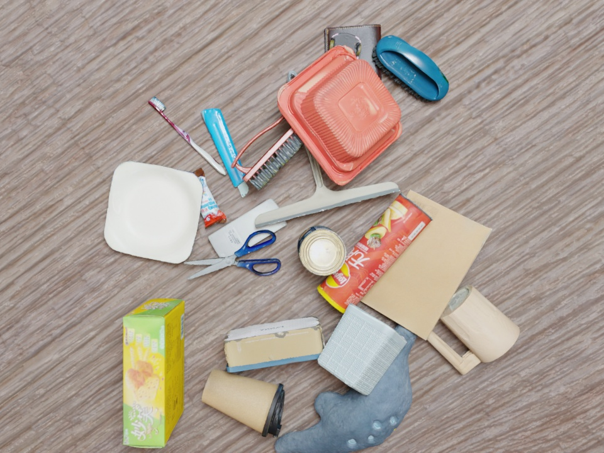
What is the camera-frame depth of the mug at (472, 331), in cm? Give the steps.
Opposite edges: (451, 297), (509, 349)
Real size across the line of sight ≈ 13.1 cm
Apparent size = √((509 − 451)² + (349 − 297)²) = 78 px
Focal length ≈ 580 px
Distance from the camera = focal length × real size / apparent size = 580 × 13.1 / 78 = 97.4 cm
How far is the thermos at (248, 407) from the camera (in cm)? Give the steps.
Opposite edges: (202, 393), (282, 412)
Real size across the line of sight ≈ 14.3 cm
Apparent size = √((282 − 202)² + (412 − 393)²) = 82 px
Distance from the camera = focal length × real size / apparent size = 580 × 14.3 / 82 = 101.1 cm
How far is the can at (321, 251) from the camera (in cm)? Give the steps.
Opposite edges: (321, 225), (322, 276)
Real size across the line of sight ≈ 8.4 cm
Apparent size = √((322 − 321)² + (276 − 225)²) = 51 px
Distance from the camera = focal length × real size / apparent size = 580 × 8.4 / 51 = 95.5 cm
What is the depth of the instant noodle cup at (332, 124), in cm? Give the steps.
Opposite edges: (307, 66), (377, 157)
Real size across the line of sight ≈ 17.9 cm
Apparent size = √((377 − 307)² + (157 − 66)²) = 115 px
Distance from the camera = focal length × real size / apparent size = 580 × 17.9 / 115 = 90.3 cm
